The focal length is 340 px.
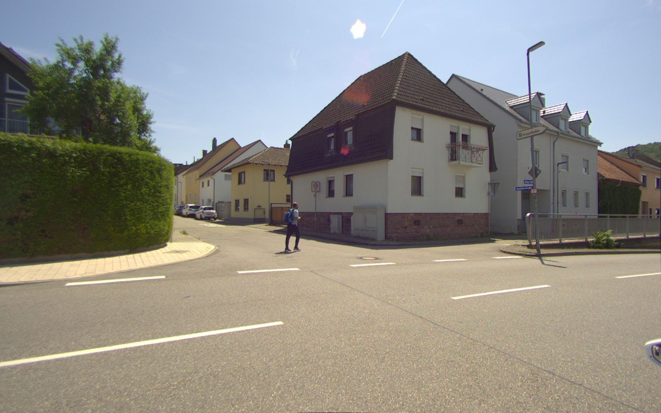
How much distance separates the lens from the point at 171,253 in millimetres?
10059

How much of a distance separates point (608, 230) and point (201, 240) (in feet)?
70.6

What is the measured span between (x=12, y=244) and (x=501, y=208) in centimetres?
2601

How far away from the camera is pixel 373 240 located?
54.1 feet

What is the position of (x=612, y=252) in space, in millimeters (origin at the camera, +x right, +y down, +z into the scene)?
(13035, 1927, 15779)

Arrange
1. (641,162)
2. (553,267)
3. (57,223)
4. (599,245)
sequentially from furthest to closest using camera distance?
(641,162) → (599,245) → (553,267) → (57,223)

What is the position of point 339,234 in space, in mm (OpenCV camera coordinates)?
(372, 1364, 19086)

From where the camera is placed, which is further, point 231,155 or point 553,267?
point 231,155

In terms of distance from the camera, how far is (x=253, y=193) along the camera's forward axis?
3268 cm

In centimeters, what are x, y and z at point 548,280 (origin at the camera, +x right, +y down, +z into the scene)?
(470, 150, 739)

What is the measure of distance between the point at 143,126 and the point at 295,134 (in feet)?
35.1

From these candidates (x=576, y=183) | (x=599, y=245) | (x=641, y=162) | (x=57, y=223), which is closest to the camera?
(x=57, y=223)

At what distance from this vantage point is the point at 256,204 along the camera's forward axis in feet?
107

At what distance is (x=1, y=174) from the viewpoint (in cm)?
717

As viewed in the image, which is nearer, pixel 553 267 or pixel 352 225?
pixel 553 267

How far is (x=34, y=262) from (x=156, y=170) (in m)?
4.23

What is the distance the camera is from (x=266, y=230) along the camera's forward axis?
886 inches

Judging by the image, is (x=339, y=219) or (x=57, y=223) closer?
(x=57, y=223)

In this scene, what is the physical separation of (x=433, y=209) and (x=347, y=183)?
533 centimetres

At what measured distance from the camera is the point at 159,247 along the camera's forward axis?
1122 centimetres

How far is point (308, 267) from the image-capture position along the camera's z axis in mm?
8306

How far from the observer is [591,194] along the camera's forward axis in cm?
3127

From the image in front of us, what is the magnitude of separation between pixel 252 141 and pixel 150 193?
37.5m
